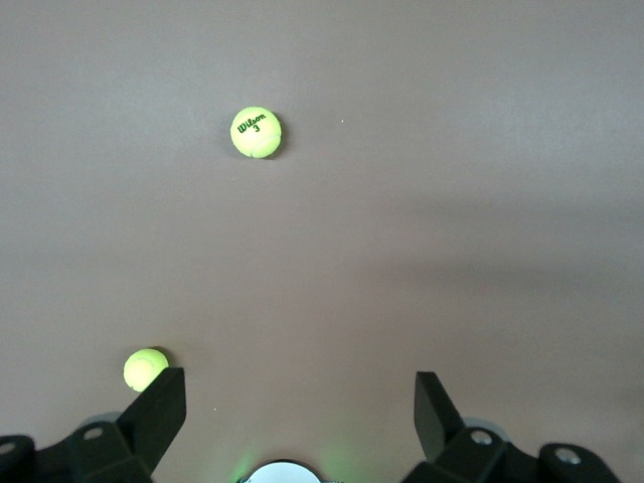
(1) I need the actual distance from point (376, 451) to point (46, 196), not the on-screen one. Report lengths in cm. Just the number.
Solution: 70.0
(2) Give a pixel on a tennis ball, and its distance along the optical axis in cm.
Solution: (147, 368), 61.5 cm
